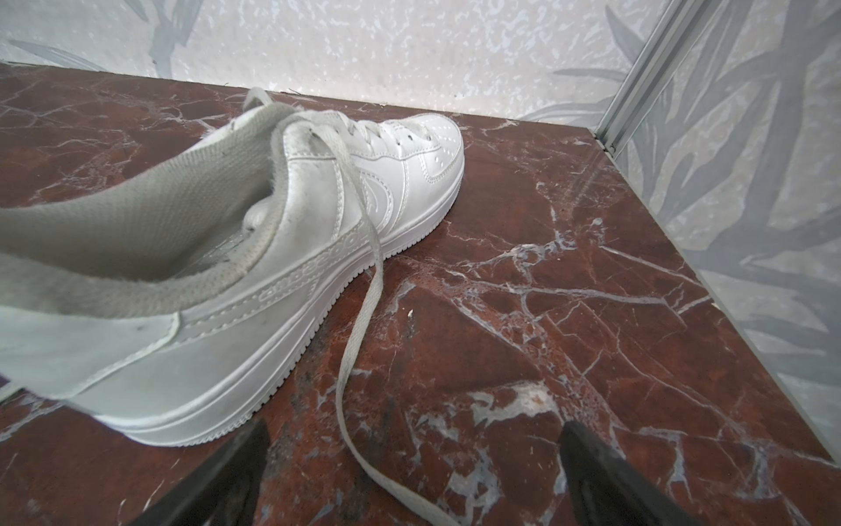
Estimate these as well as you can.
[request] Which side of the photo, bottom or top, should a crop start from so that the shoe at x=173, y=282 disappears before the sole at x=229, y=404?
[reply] top
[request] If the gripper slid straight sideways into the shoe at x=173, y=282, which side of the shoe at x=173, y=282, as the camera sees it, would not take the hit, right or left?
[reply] left
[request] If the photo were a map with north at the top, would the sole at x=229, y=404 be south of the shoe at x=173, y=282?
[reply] yes
